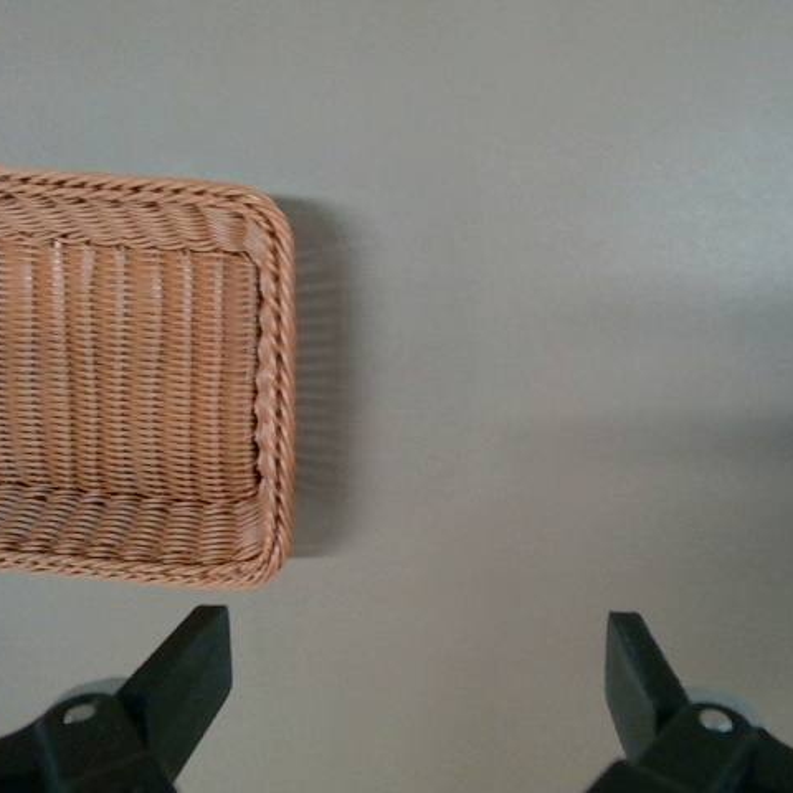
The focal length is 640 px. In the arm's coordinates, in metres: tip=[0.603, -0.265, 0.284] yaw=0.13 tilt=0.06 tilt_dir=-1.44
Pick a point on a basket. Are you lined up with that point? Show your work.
Basket: at (111, 334)
Spot straight below the gripper: (445, 431)
Offset right in the image: about -0.224 m
Offset up in the image: about 0.072 m
Image right, in the arm's axes = (cos(yaw), sin(yaw)) = (cos(0.13), sin(0.13)) = (0.992, 0.130)
Image up, in the arm's axes = (-sin(yaw), cos(yaw)) = (-0.130, 0.992)
Move = offset right * image right + offset up * image up = -0.224 * (0.992, 0.130) + 0.072 * (-0.130, 0.992) = (-0.232, 0.042) m
Target = tip + move = (0.603, -0.265) + (-0.232, 0.042) = (0.371, -0.223) m
Distance to move = sqrt((-0.232)^2 + 0.042^2) = 0.236 m
Lined up (within 0.02 m)? 0.236 >= 0.02, so no
